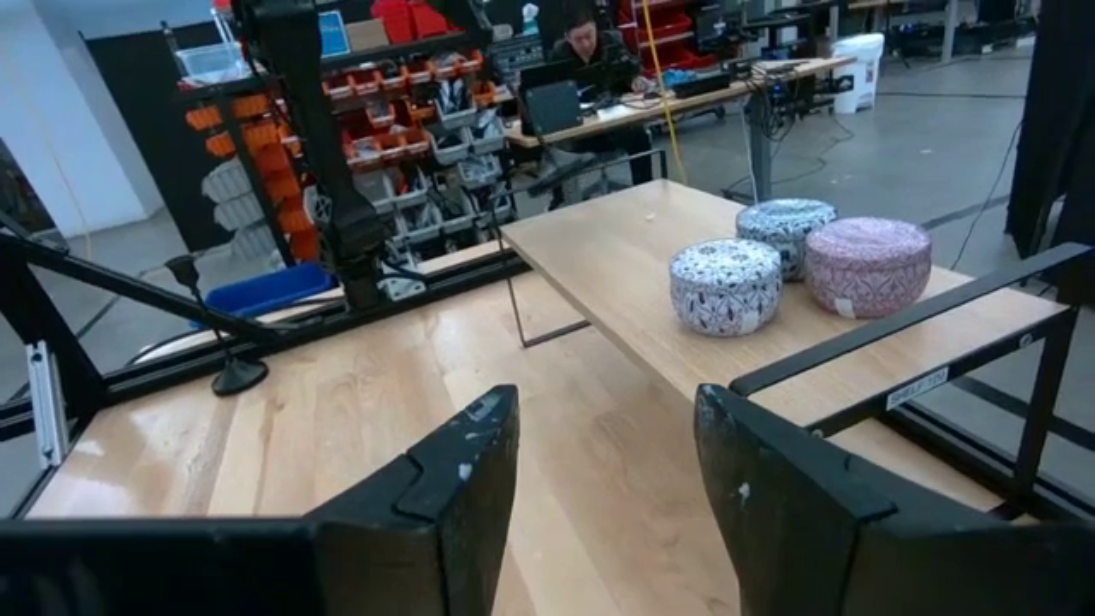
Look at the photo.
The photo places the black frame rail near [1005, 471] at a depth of 346 mm.
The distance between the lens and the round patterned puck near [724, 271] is 298 mm.
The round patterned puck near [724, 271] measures 58 mm across.
